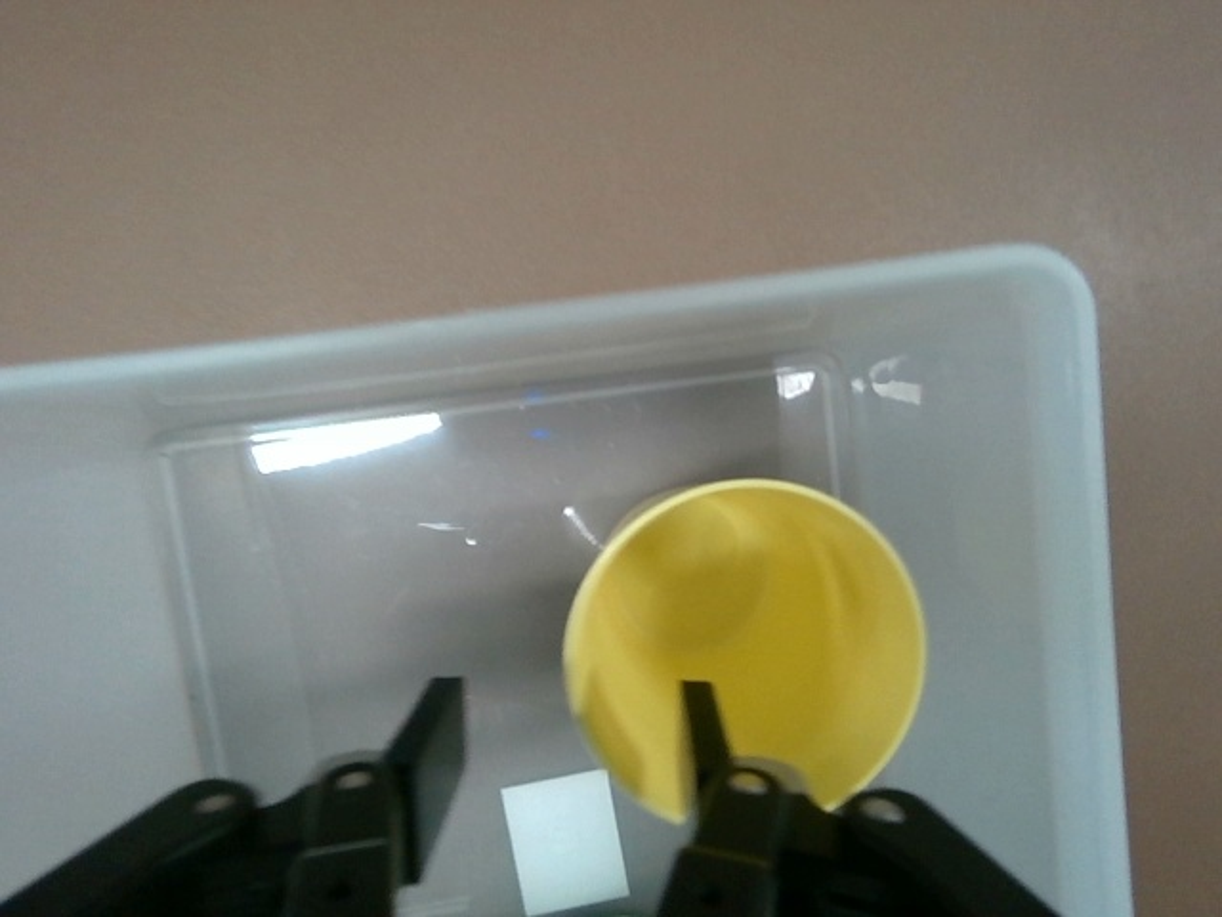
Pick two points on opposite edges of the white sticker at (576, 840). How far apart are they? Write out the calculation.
Real size ≈ 3.5 cm
Edges: (512, 853), (616, 832)
Apparent size = sqrt((616 - 512)^2 + (853 - 832)^2) = 106 px
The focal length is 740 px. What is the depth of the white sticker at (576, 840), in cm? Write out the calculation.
Distance = focal length * real size / apparent size = 740 * 3.5 / 106 = 24.4 cm
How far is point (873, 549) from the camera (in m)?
0.163
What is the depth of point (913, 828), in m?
0.103
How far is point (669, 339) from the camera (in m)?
0.183
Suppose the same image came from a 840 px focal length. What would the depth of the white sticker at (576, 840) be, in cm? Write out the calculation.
Distance = focal length * real size / apparent size = 840 * 3.5 / 106 = 27.7 cm
